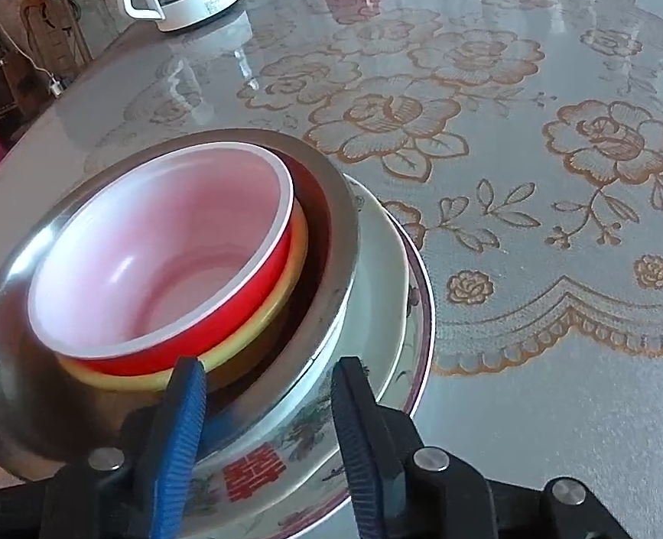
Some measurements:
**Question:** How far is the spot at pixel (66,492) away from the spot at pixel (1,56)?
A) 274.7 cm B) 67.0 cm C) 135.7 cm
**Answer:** A) 274.7 cm

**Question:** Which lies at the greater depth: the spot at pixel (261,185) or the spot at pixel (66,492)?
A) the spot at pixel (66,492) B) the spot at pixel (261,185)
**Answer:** B) the spot at pixel (261,185)

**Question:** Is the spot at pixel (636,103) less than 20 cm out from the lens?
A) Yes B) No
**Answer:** B) No

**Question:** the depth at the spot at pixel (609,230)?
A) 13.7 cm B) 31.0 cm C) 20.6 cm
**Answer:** C) 20.6 cm

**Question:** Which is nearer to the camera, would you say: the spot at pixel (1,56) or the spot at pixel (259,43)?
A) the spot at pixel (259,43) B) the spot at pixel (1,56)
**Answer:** A) the spot at pixel (259,43)

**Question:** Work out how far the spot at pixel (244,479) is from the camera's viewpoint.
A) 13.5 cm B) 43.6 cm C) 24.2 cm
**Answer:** A) 13.5 cm

